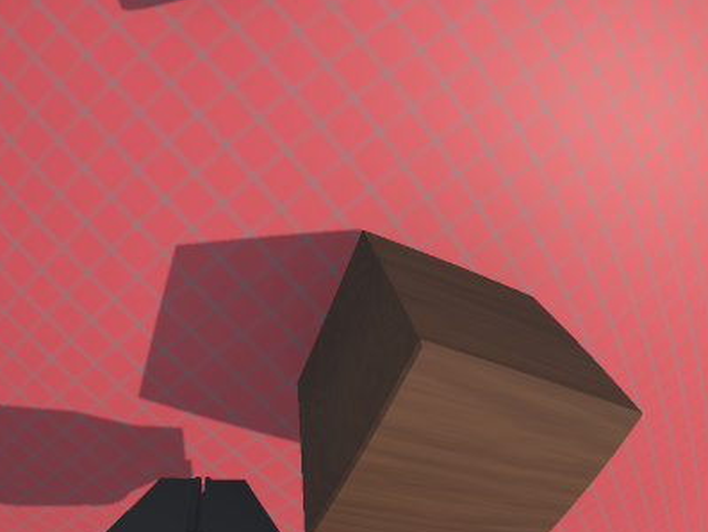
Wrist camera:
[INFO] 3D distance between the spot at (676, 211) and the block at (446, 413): 10.6 centimetres.
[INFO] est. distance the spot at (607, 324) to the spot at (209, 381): 11.6 centimetres.
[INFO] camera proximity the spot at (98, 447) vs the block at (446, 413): The block at (446, 413).
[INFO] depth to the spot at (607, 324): 13.7 centimetres.
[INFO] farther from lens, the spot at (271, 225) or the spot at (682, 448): The spot at (682, 448).
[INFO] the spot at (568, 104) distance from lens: 11.2 centimetres.
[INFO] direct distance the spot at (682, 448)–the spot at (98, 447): 21.8 centimetres.
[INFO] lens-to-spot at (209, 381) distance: 12.6 centimetres.
